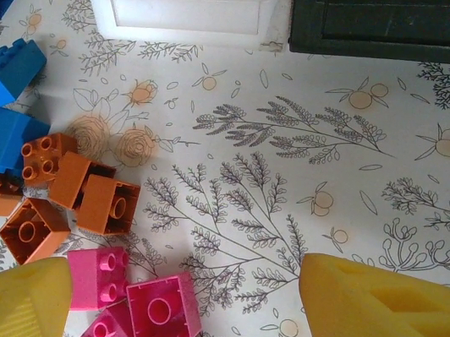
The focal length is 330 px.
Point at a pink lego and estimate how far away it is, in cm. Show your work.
Pixel: (163, 303)
Endpoints: (131, 317), (197, 304)
Size in the image = √((197 − 131)² + (317 − 304)²) = 67 px
Real size ≈ 3.6 cm
Distance = focal length × real size ÷ size in the image = 330 × 3.6 ÷ 67 = 17.7 cm
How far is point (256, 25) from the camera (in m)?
0.174
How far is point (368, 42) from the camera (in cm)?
15.9
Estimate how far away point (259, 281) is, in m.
0.180
